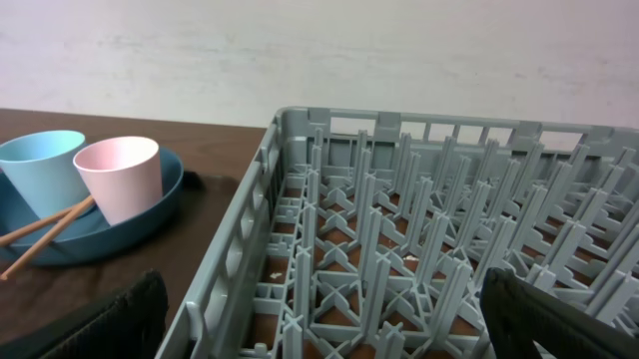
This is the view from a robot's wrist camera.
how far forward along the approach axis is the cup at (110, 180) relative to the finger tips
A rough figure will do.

8 in

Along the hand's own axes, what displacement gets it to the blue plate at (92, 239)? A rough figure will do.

Left: 8 in / down: 4 in / forward: 6 in

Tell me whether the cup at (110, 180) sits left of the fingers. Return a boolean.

True

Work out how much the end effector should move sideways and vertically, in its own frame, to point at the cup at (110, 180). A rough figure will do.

Left: 8 in / down: 2 in

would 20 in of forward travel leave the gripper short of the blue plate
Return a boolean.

False

